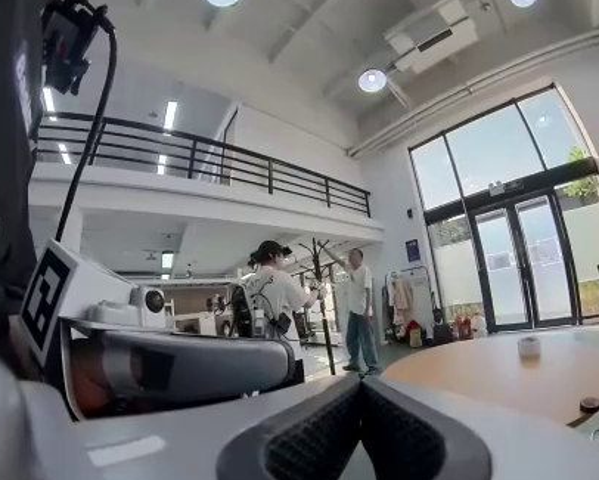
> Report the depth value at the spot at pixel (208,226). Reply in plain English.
Maybe 11.5 feet.
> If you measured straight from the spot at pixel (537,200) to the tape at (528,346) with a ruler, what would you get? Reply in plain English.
About 12.7 feet.
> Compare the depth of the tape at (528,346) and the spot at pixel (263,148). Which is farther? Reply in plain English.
The spot at pixel (263,148) is the farther one.
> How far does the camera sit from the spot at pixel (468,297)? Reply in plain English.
Depth: 11.2 feet.
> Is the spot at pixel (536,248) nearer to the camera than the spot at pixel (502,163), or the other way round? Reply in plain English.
The nearer one is the spot at pixel (536,248).
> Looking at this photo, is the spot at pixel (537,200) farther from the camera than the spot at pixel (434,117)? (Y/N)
N.
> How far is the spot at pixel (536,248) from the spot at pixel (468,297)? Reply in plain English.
Close to 5.3 feet.
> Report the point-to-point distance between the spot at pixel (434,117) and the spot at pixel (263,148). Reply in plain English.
I'd say 12.2 feet.
